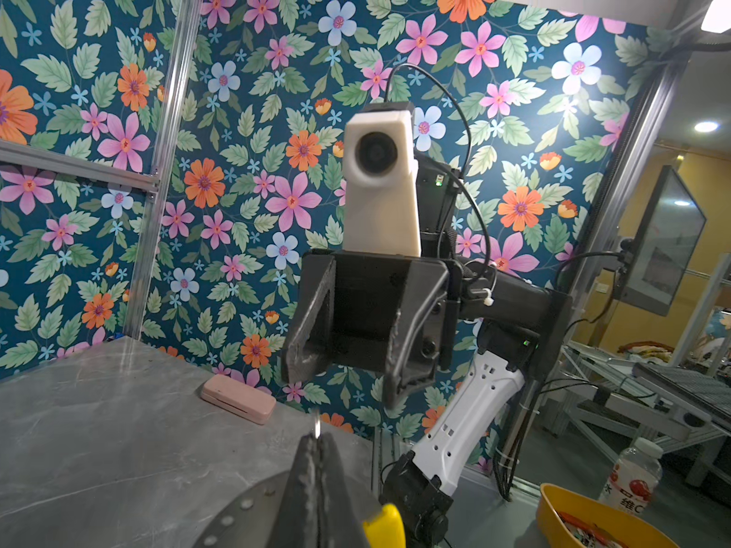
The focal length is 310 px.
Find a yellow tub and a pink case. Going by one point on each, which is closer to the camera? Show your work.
Yellow tub: at (625, 526), depth ≈ 60.9 cm
Pink case: at (235, 396), depth ≈ 68.2 cm
Comparison: 60.9 < 68.2
Closer: yellow tub
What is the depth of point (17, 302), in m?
0.589
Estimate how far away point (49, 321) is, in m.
0.656
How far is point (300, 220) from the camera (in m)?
0.768
